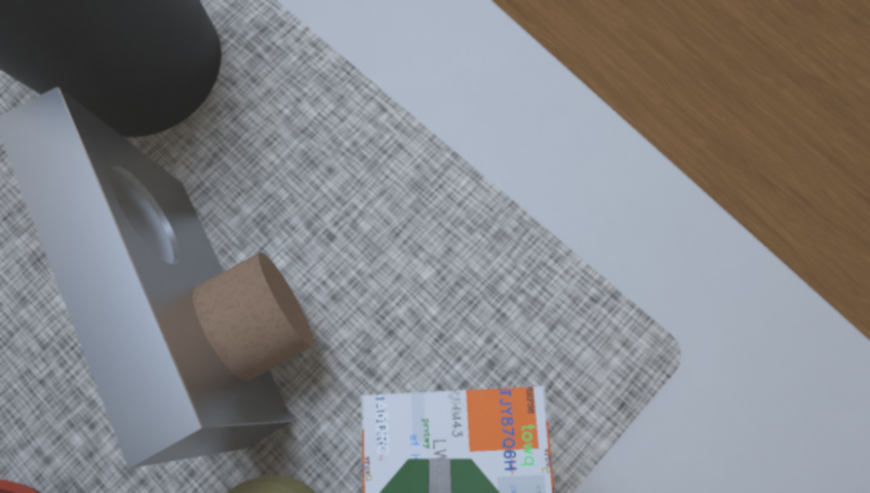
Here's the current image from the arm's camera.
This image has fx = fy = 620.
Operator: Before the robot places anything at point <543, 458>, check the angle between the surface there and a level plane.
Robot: 1°
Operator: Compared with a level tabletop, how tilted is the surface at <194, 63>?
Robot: 86°
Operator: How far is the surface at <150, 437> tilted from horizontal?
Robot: 0°
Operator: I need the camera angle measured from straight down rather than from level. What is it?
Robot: 15°
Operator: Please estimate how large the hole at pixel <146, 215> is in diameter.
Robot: 5 cm
